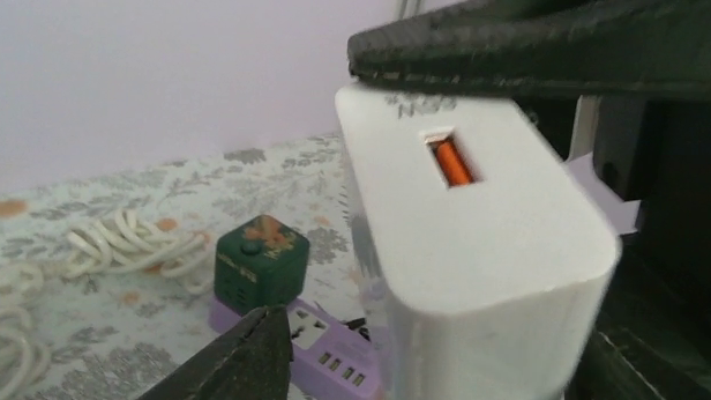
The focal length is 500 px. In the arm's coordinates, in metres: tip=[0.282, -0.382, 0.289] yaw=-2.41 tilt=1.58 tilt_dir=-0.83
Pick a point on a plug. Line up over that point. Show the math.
Plug: at (477, 269)
Going straight down, the gripper lands at: (423, 334)
Offset right in the image ≈ -0.004 m
Offset up in the image ≈ -0.026 m (as if seen from straight overhead; perspective puts the point's pixel above the landing spot)
Image right, in the arm's axes = (cos(yaw), sin(yaw)) = (cos(-2.41), sin(-2.41)) = (-0.744, -0.668)
Image up, in the arm's axes = (-sin(yaw), cos(yaw)) = (0.668, -0.744)
Move = offset right × image right + offset up × image up = -0.004 × (-0.744, -0.668) + (-0.026) × (0.668, -0.744) = (-0.014, 0.022) m
Target = tip + move = (0.282, -0.382) + (-0.014, 0.022) = (0.268, -0.360) m
Distance to move = √((-0.014)² + 0.022²) = 0.026 m
Lined up before moving (within 0.02 m)? 0.026 ≥ 0.02, so no
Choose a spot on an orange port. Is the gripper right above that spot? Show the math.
Orange port: at (451, 161)
Going straight down, the gripper lands at: (423, 334)
Offset right in the image ≈ -0.007 m (as if seen from straight overhead; perspective puts the point's pixel right of the landing spot)
Offset up in the image ≈ -0.005 m (as if seen from straight overhead; perspective puts the point's pixel above the landing spot)
Image right, in the arm's axes = (cos(yaw), sin(yaw)) = (cos(-2.41), sin(-2.41)) = (-0.744, -0.668)
Image up, in the arm's axes = (-sin(yaw), cos(yaw)) = (0.668, -0.744)
Move = offset right × image right + offset up × image up = -0.007 × (-0.744, -0.668) + (-0.005) × (0.668, -0.744) = (0.002, 0.008) m
Target = tip + move = (0.282, -0.382) + (0.002, 0.008) = (0.284, -0.374) m
Distance to move = √(0.002² + 0.008²) = 0.008 m
Lined up (within 0.02 m)? 0.008 < 0.02, so yes
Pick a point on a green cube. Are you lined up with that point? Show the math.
Green cube: at (260, 265)
Going straight down, the gripper lands at: (423, 334)
Offset right in the image ≈ -0.075 m
Offset up in the image ≈ 0.229 m
Image right, in the arm's axes = (cos(yaw), sin(yaw)) = (cos(-2.41), sin(-2.41)) = (-0.744, -0.668)
Image up, in the arm's axes = (-sin(yaw), cos(yaw)) = (0.668, -0.744)
Move = offset right × image right + offset up × image up = -0.075 × (-0.744, -0.668) + 0.229 × (0.668, -0.744) = (0.209, -0.120) m
Target = tip + move = (0.282, -0.382) + (0.209, -0.120) = (0.491, -0.502) m
Distance to move = √(0.209² + (-0.120)²) = 0.241 m
Lined up (within 0.02 m)? 0.241 ≥ 0.02, so no
